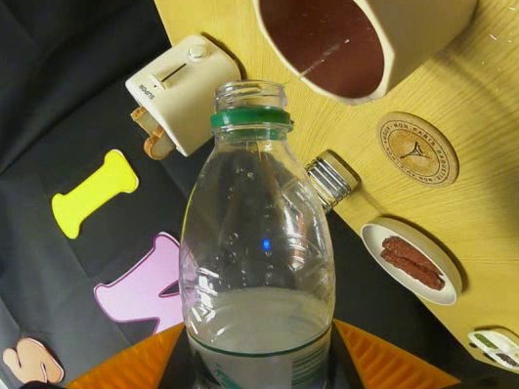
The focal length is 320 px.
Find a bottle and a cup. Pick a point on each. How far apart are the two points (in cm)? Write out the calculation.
Bottle: pixel (254, 248), depth ≈ 10.0 cm
Cup: pixel (363, 6), depth ≈ 9.1 cm
Gap across the image ≈ 10.3 cm
Depth gap = 10.0 − 9.1 = 0.9 cm
Total distance = √(gap across the image² + depth gap²) = √(10.3² + 0.9²) = 10.3 cm
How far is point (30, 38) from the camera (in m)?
0.627
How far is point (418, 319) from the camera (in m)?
0.618
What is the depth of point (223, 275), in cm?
9.9
